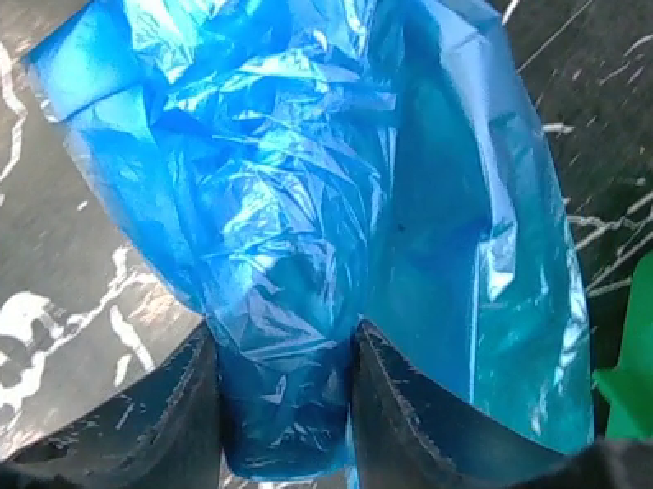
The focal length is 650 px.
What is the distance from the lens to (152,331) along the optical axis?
7.80 inches

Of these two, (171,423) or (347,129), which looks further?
(347,129)

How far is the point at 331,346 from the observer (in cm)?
13.1

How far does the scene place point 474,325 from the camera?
15.9 centimetres

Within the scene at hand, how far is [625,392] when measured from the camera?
0.587ft

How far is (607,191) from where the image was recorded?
0.185 m

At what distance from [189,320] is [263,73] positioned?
0.327 feet

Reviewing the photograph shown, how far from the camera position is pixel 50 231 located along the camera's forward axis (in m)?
0.187

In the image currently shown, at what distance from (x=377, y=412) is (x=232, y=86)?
2.52 inches

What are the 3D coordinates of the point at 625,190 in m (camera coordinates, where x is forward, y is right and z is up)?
(0.185, 0.084, 0.015)

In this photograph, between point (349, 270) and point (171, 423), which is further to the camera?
point (349, 270)

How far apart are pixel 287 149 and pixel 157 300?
9.3cm

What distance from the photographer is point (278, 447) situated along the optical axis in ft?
0.440

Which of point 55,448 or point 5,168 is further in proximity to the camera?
point 5,168

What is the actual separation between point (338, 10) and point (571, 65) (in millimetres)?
83

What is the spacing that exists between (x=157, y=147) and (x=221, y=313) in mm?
35

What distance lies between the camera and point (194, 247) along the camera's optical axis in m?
0.124

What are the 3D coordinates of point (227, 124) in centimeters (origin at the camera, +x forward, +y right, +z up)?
(12.1, -1.9, 2.2)

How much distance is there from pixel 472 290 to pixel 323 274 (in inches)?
1.92

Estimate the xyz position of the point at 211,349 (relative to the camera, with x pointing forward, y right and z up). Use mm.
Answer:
(126, -23, -21)

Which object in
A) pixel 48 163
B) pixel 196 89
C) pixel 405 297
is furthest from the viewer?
pixel 48 163

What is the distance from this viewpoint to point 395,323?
160 mm

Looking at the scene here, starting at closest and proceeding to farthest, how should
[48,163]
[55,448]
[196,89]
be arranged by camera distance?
[55,448] < [196,89] < [48,163]
